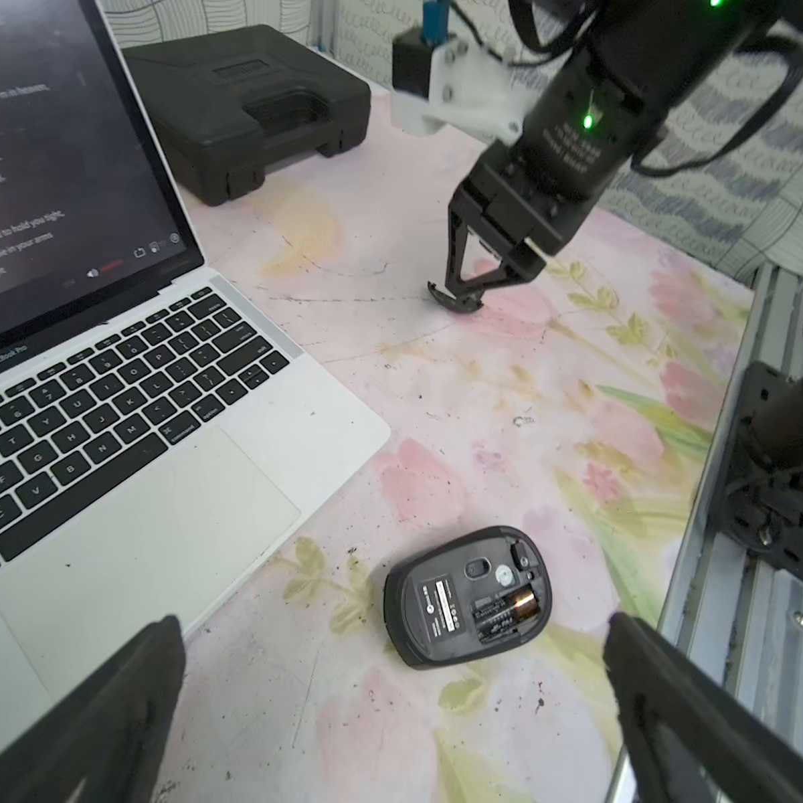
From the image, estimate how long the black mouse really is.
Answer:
At full length, the black mouse measures close to 9.6 centimetres.
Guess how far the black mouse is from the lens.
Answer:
The distance between the camera and the black mouse comes out to 24.7 centimetres.
